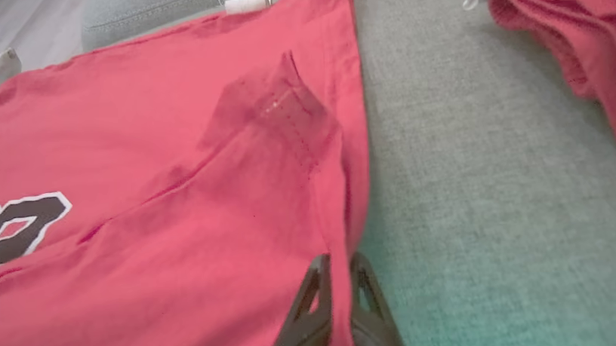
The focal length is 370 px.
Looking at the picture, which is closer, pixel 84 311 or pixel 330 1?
pixel 84 311

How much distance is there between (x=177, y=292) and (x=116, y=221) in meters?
0.048

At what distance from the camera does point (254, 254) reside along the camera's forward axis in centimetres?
12.3

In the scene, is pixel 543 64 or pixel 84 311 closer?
pixel 84 311

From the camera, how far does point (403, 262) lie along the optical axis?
0.116 m

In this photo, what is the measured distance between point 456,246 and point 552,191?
38mm

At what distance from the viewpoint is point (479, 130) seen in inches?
5.62

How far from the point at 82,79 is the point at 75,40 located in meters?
1.446

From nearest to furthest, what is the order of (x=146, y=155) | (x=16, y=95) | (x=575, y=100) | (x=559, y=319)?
(x=559, y=319) → (x=575, y=100) → (x=146, y=155) → (x=16, y=95)

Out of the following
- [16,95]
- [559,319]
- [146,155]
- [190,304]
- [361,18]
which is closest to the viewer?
[559,319]

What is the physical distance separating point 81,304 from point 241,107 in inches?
3.32

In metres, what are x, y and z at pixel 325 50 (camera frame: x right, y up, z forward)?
(0.009, 0.060, 0.196)

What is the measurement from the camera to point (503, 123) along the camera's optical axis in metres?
0.142

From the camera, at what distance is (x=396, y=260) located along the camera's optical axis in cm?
11.7

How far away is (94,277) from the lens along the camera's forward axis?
0.133 metres

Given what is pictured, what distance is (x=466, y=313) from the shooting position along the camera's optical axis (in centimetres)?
10.1

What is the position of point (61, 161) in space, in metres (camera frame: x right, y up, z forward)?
(-0.124, 0.005, 0.199)

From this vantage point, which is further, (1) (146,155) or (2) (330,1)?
(2) (330,1)

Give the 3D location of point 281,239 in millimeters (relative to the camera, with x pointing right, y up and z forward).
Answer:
(-9, -22, 123)

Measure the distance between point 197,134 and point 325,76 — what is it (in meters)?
0.065

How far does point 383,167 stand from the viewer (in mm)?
143

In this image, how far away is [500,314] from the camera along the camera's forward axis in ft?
0.322
